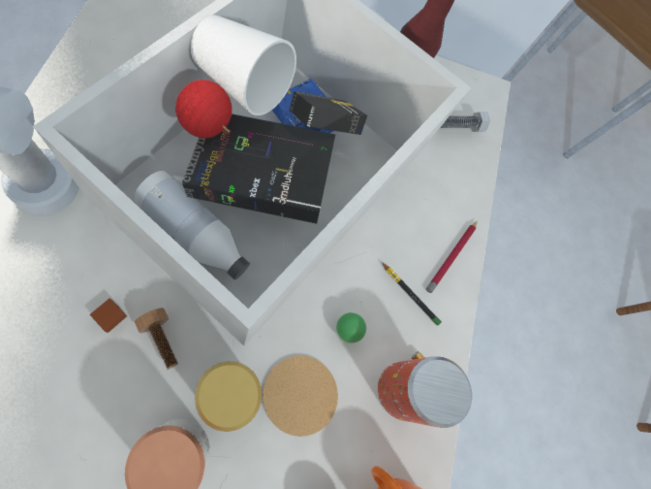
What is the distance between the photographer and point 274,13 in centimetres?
60.5

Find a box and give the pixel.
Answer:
[327, 113]

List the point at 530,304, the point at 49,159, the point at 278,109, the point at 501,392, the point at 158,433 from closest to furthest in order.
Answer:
the point at 158,433 → the point at 49,159 → the point at 278,109 → the point at 501,392 → the point at 530,304

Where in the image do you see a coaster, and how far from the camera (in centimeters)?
[300,396], 53.6 centimeters

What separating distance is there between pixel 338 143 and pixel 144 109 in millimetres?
293

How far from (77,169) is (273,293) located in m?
0.231

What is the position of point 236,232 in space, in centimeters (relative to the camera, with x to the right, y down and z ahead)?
(-12.6, -1.7, 58.9)

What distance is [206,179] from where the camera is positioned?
1.675ft

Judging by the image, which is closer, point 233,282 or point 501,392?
point 233,282

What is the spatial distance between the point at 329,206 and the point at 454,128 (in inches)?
10.68

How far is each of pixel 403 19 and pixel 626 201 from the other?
1.440 m

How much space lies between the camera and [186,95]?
478mm

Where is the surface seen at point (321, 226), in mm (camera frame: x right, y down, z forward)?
(-7, -26, 619)

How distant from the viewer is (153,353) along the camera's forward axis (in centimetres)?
51.8

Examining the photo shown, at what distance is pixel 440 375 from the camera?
474mm

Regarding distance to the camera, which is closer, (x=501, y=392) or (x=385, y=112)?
(x=385, y=112)

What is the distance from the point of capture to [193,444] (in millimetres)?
400

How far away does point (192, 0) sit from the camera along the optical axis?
0.707 m

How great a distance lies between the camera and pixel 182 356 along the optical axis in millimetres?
524

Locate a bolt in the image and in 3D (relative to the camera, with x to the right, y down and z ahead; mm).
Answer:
(157,334), at (-207, 110, 503)
